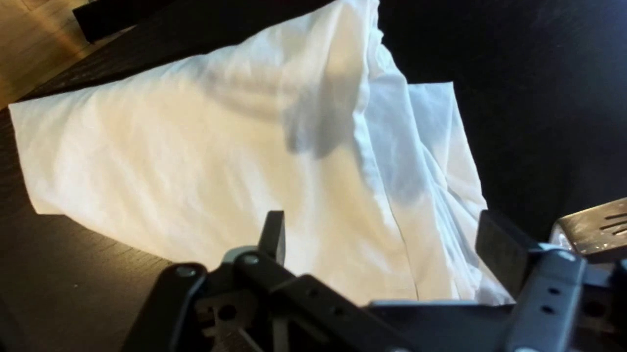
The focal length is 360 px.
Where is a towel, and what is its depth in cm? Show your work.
Location: (220, 161)
Edge pixels: (112, 238), (466, 139)
Apparent size = √((466 − 112)² + (238 − 139)²) = 368 px
Actual size ≈ 28.3 cm
Depth = focal length × actual size / apparent size = 360 × 28.3 / 368 = 27.7 cm
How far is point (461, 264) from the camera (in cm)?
30.6
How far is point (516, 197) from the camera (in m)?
0.333
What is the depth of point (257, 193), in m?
0.268
